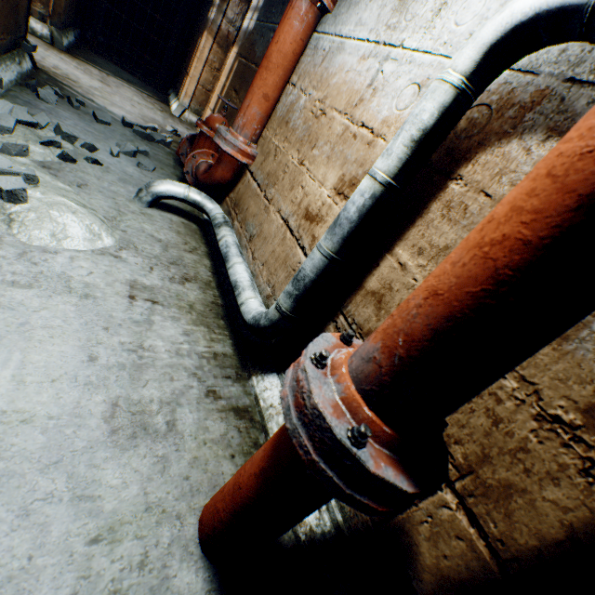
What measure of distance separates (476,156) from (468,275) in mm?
718

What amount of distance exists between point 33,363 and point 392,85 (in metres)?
1.81

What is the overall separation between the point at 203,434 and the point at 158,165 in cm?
284

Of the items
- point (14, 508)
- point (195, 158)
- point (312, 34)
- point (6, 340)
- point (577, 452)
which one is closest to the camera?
point (577, 452)

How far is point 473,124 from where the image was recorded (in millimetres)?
999

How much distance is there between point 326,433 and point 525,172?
905mm

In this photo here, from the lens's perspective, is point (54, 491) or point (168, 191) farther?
point (168, 191)

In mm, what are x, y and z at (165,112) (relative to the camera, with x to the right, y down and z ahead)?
(-2178, -3034, 4891)

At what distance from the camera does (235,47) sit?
336 cm

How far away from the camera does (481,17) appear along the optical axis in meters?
1.06

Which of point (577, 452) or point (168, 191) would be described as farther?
point (168, 191)

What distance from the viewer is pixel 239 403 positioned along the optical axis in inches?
55.3

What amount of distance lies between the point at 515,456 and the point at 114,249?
1.99 m

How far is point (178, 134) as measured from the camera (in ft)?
13.9

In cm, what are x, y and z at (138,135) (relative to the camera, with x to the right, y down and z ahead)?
(-179, -183, 335)

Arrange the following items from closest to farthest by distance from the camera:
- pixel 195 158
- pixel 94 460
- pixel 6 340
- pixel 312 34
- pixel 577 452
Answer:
1. pixel 577 452
2. pixel 94 460
3. pixel 6 340
4. pixel 312 34
5. pixel 195 158

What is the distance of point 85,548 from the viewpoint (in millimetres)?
783

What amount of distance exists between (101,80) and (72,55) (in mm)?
676

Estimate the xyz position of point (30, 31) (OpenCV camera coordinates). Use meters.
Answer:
(-3.57, -3.56, 3.98)

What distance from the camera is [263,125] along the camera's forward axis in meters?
2.23

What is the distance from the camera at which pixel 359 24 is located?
63.8 inches

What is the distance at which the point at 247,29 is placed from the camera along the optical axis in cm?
315

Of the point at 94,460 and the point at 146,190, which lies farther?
the point at 146,190
